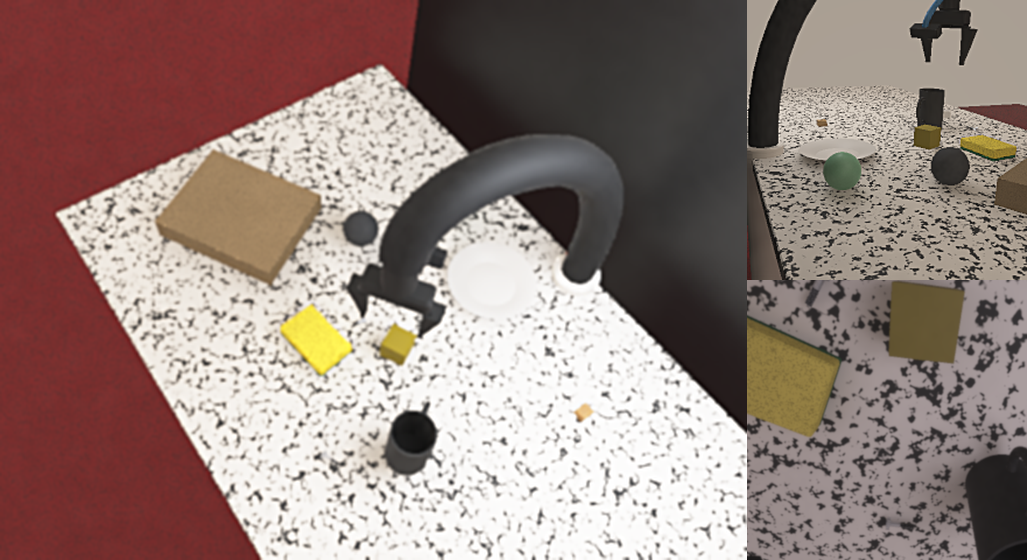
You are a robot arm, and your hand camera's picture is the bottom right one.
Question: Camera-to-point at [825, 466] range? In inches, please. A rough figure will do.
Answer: It's about 13 inches away.

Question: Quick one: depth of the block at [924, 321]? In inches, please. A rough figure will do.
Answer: 8 inches.

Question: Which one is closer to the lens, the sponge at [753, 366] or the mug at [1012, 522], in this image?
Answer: That would be the mug.

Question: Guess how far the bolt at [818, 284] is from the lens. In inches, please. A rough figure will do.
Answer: Depth: 10 inches.

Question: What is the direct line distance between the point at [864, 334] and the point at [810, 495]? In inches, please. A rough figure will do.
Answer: Best guess: 7 inches.

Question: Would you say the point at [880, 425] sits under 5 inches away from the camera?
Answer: nope

